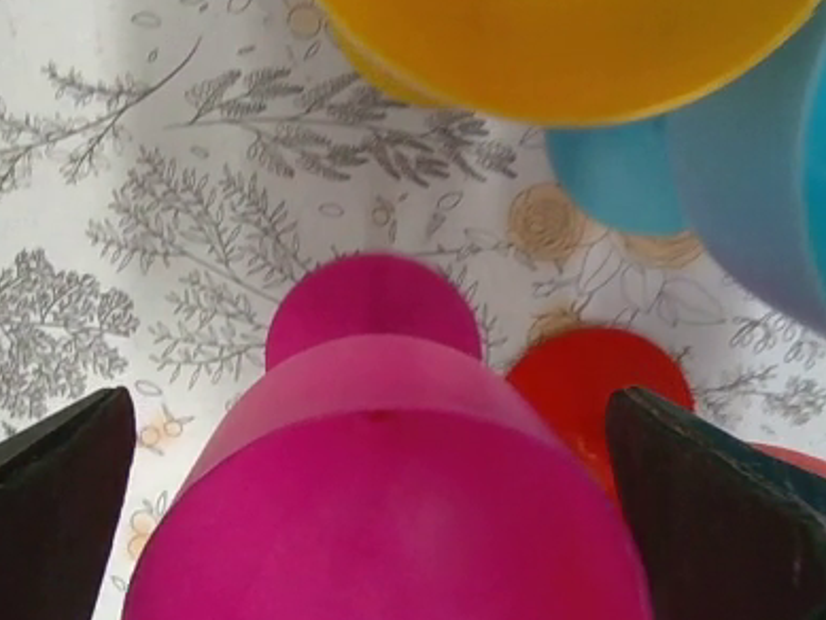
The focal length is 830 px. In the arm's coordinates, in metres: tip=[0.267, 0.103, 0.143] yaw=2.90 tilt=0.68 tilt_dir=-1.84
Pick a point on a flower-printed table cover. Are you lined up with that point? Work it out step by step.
Flower-printed table cover: at (35, 126)
Spot straight below the gripper: (371, 399)
Offset right in the image ≈ -0.108 m
Offset up in the image ≈ 0.051 m
Image right, in the arm's axes = (cos(yaw), sin(yaw)) = (cos(2.90), sin(2.90)) = (-0.971, 0.239)
Image up, in the arm's axes = (-sin(yaw), cos(yaw)) = (-0.239, -0.971)
Move = offset right × image right + offset up × image up = -0.108 × (-0.971, 0.239) + 0.051 × (-0.239, -0.971) = (0.093, -0.075) m
Goal = tip + move = (0.267, 0.103) + (0.093, -0.075) = (0.360, 0.028) m
Distance to move = √(0.093² + (-0.075)²) = 0.119 m
Lined up (within 0.02 m)? 0.119 ≥ 0.02, so no
